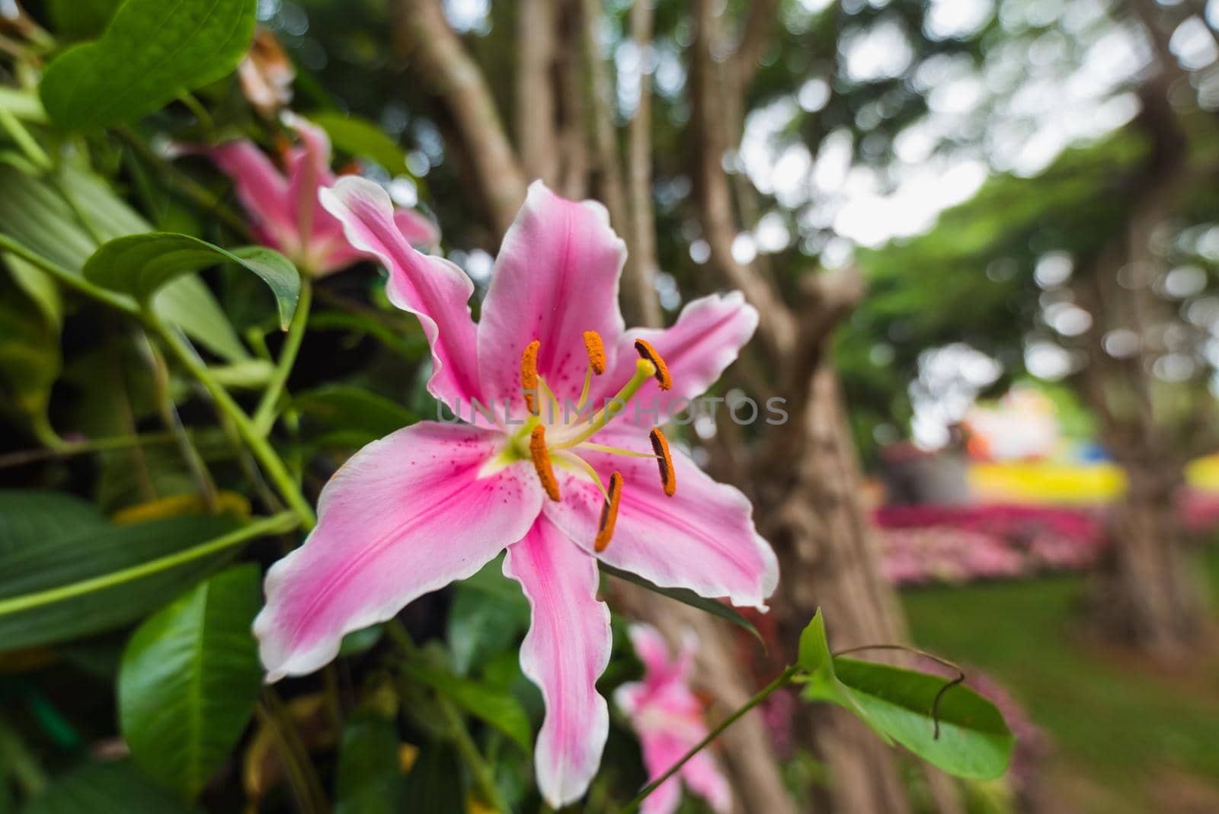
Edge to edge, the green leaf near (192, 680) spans 5 centimetres.
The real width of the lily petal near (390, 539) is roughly 4 centimetres.
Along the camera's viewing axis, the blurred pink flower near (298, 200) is 37 centimetres out.
